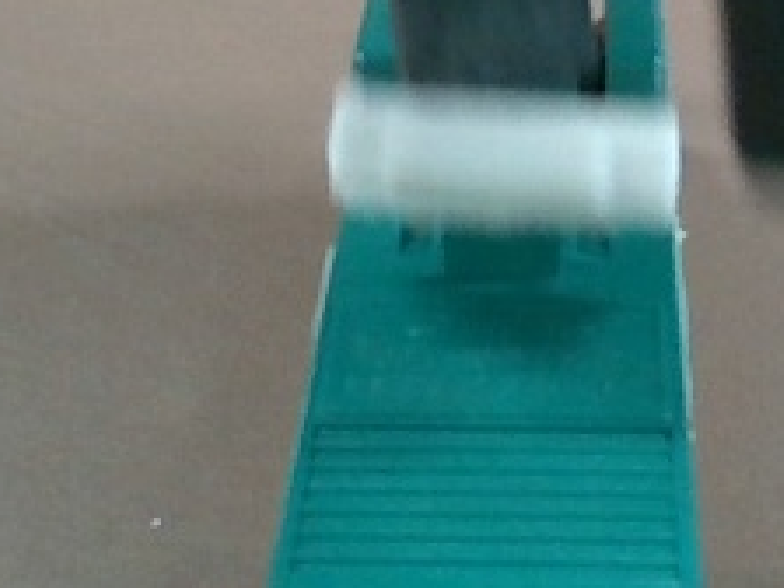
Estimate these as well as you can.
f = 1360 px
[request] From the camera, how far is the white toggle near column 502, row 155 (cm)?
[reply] 15.2
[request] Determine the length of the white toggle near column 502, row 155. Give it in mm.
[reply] 41
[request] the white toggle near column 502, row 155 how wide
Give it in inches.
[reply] 0.6
